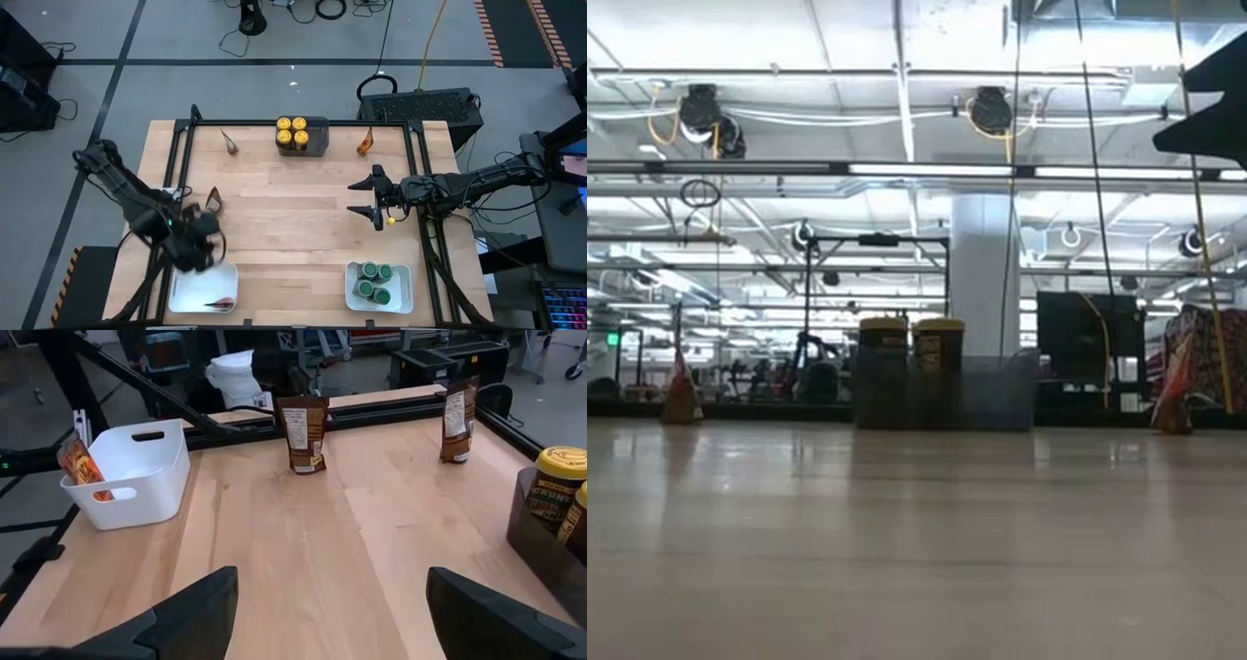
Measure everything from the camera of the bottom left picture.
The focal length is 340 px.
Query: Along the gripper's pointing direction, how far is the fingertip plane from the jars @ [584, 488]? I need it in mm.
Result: Approx. 184 millimetres.
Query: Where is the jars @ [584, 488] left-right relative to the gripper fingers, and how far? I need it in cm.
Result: From here, 23.1 centimetres right.
